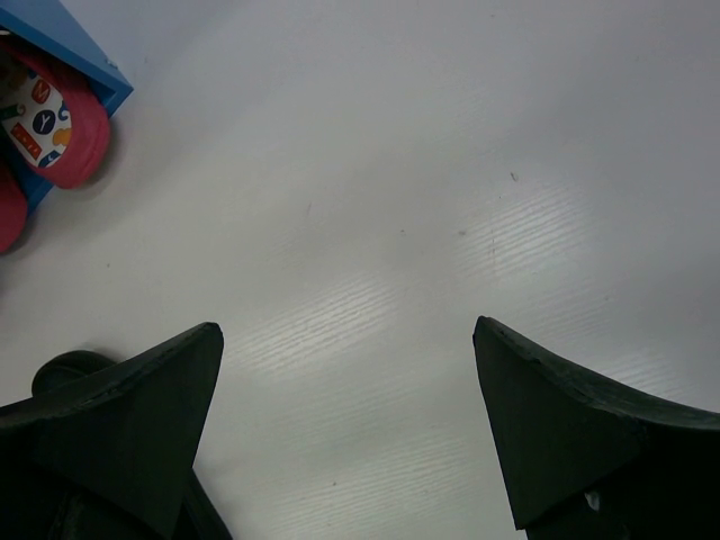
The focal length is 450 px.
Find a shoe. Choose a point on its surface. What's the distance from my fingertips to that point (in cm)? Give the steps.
Where the fingertips would meet: pixel (346, 330), depth ≈ 14.9 cm
Shoe: pixel (53, 118), depth ≈ 39.0 cm
Ahead = object depth - fingertip depth = 39.0 - 14.9 = 24.1 cm
Right of the fingertips ≈ -26.9 cm
Down from the fingertips ≈ -15.6 cm
Straight-line distance = √(ahead² + right² + down²) = √(24.1² + (-26.9)² + (-15.6)²) = 39.3 cm
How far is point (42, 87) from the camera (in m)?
0.396
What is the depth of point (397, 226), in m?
0.346
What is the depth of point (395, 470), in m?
0.332
